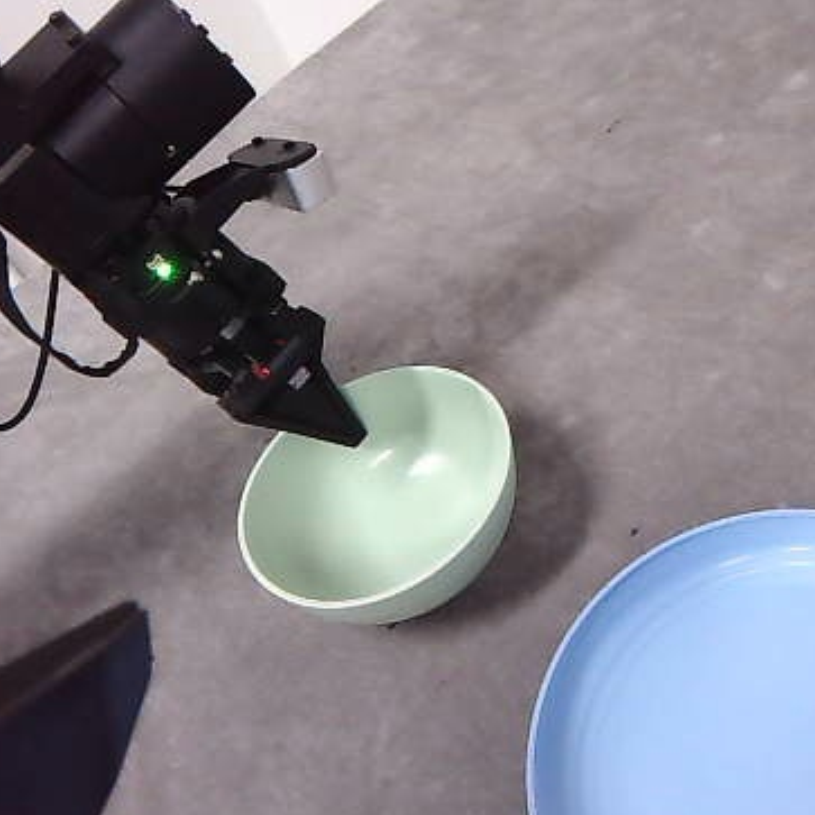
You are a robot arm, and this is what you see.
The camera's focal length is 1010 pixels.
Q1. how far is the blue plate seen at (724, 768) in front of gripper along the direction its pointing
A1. Approximately 7.9 in.

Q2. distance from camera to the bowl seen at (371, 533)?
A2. I'd estimate 20.1 in.

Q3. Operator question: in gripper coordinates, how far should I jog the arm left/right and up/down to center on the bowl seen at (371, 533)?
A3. Move 3.0 in left and 7.1 in down.

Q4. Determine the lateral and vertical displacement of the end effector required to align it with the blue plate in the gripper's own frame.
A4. Shift it 3.0 in right and 7.9 in down.

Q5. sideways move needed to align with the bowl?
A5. About 3.0 in left, I think.

